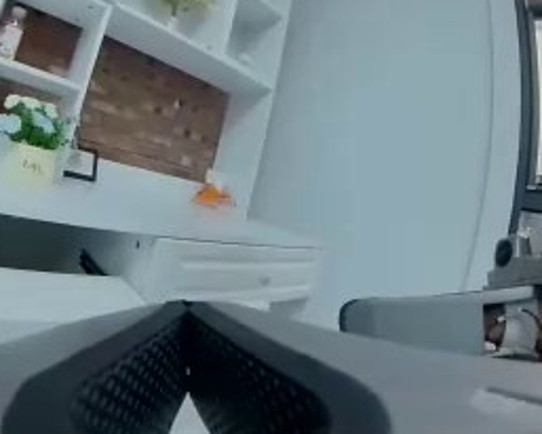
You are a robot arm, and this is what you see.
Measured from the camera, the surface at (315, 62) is 4.9 feet away.
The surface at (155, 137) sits 3.9 feet from the camera.
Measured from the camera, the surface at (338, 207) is 4.6 feet away.
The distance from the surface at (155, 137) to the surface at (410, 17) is 4.0 feet.
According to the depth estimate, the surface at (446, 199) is 3.7 feet from the camera.
